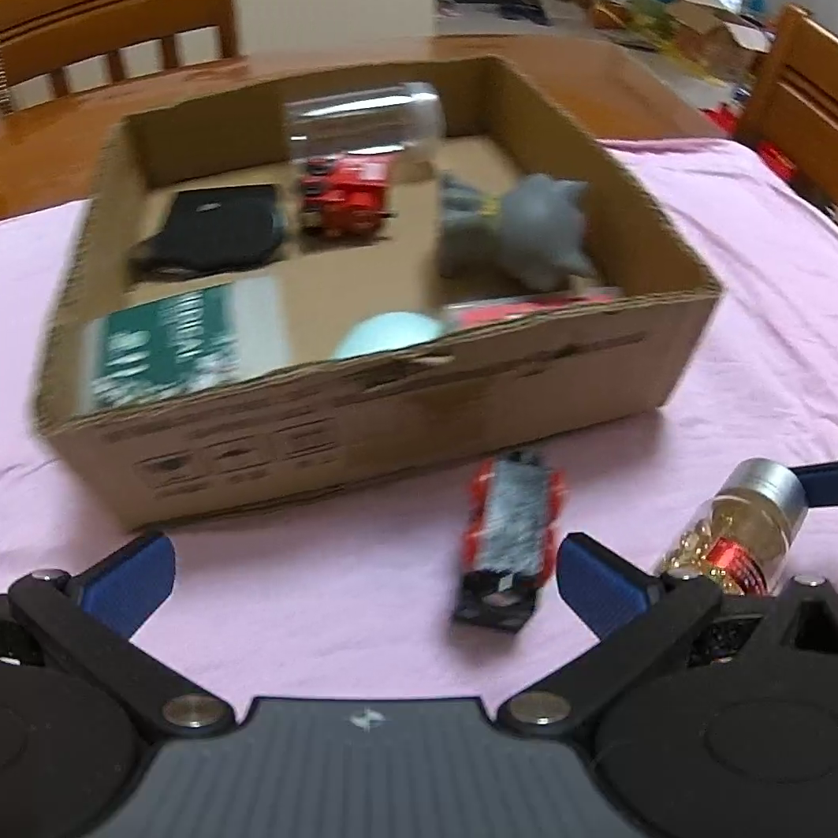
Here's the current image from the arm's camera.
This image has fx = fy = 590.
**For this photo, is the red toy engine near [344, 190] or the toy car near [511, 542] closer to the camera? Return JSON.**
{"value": "toy car"}

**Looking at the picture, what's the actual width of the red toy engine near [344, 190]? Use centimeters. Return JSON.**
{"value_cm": 4.4}

